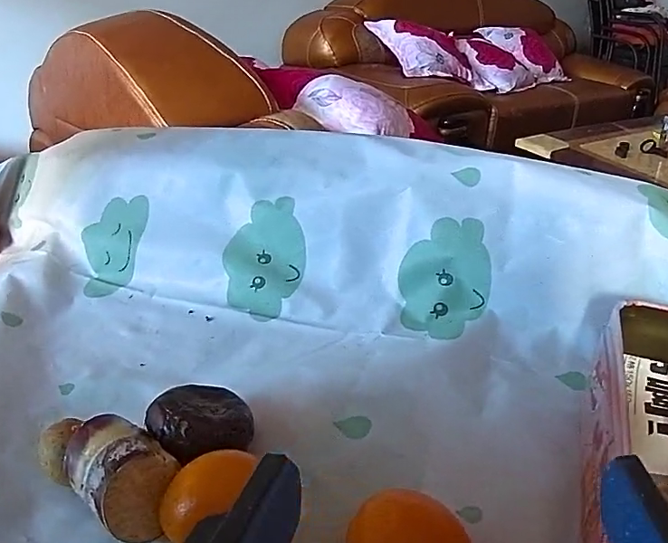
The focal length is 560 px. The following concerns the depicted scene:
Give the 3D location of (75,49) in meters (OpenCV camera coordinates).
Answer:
(-0.674, -0.559, 1.222)

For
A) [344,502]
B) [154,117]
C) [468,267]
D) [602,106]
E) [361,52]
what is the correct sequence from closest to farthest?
1. [344,502]
2. [468,267]
3. [154,117]
4. [361,52]
5. [602,106]

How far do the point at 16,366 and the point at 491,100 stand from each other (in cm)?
228.3

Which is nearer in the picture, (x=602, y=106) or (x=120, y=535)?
(x=120, y=535)

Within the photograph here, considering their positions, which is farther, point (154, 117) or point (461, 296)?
point (154, 117)

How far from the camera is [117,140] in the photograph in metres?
0.344

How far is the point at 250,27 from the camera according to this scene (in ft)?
7.926

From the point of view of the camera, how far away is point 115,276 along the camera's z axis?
0.995 feet

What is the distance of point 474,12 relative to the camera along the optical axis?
2.795m

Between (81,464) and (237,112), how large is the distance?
1045mm

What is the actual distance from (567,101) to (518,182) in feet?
8.438

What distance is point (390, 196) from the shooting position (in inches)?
10.69

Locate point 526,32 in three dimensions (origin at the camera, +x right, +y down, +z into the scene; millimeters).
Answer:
(1025, -1385, 2818)

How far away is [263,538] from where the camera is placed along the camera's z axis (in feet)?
0.295

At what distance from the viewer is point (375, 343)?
244 millimetres

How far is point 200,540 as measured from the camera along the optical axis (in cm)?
8.2

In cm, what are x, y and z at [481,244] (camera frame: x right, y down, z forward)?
(6.8, -1.3, 25.4)

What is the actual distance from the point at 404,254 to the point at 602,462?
5.55 inches

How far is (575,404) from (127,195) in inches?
10.42

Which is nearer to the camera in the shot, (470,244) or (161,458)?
(161,458)

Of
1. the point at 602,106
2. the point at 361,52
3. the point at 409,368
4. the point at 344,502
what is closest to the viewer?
the point at 344,502

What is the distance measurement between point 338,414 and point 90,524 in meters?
0.104

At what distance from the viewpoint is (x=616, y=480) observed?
90mm
